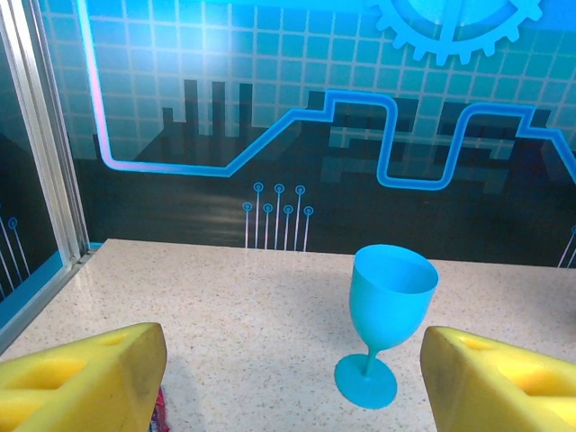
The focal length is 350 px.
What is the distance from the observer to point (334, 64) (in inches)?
20.90

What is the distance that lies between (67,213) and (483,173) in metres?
0.73

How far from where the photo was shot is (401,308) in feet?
1.04

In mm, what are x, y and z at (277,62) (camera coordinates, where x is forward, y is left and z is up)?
(530, 16, 232)

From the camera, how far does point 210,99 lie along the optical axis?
0.56 m

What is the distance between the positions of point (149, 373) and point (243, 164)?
0.53 meters

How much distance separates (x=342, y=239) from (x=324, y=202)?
86 mm

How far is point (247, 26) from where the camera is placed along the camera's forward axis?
509mm

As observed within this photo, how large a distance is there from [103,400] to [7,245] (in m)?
0.59

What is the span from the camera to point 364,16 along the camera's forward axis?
19.75 inches

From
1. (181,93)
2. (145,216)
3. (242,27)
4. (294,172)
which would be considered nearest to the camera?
(242,27)

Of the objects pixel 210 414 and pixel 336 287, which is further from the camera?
pixel 336 287

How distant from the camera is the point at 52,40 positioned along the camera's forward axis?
520 millimetres

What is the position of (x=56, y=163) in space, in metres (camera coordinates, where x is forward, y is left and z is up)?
(0.563, 0.376, 0.085)

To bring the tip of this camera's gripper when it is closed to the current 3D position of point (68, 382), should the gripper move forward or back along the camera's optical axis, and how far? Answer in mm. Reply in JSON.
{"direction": "back", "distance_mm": 30}

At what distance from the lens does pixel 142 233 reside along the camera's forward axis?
26.07 inches

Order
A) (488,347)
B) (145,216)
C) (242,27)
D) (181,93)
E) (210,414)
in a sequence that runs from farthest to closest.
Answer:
1. (145,216)
2. (181,93)
3. (242,27)
4. (210,414)
5. (488,347)

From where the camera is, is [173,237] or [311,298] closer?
[311,298]

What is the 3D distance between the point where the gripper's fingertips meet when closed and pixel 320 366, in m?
0.38

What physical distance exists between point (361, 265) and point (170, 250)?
40.1cm

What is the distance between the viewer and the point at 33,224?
1.847 feet

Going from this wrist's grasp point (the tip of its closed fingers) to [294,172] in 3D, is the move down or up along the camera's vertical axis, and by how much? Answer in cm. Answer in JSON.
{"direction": "up", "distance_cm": 10.9}

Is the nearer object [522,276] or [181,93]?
[181,93]

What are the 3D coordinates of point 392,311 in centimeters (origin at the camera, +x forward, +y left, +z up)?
(32.2, -9.7, -8.9)

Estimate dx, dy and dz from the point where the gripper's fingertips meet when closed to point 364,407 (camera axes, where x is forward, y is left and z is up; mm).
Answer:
(295, -84, -180)

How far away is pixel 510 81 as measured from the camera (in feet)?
1.76

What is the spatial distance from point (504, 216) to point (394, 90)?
0.32 m
